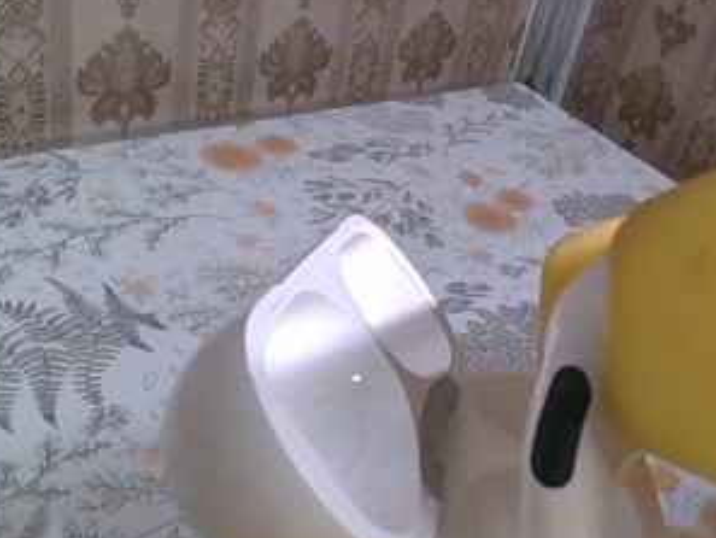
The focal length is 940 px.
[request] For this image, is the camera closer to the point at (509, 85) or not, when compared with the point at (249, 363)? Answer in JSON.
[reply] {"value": false}
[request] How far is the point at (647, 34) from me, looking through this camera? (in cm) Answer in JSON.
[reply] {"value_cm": 85.1}
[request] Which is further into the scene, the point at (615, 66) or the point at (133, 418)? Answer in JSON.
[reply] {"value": "point at (615, 66)"}
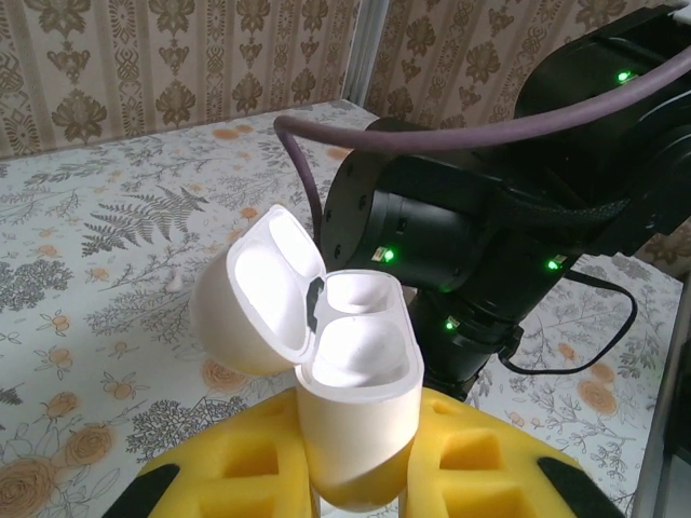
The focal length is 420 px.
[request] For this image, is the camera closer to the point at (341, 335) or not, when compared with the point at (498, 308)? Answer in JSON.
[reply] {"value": true}
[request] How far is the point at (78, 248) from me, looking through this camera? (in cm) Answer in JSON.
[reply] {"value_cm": 41.3}
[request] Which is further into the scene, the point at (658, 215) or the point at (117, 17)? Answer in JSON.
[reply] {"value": "point at (117, 17)"}
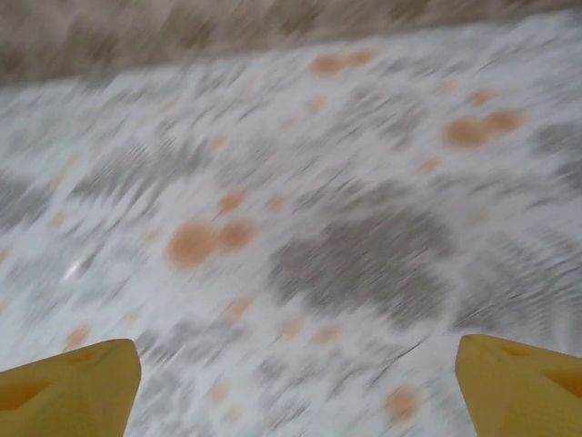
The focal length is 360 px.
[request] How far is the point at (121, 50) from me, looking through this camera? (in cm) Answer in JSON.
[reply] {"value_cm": 49.8}
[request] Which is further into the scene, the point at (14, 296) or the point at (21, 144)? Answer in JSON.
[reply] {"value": "point at (21, 144)"}
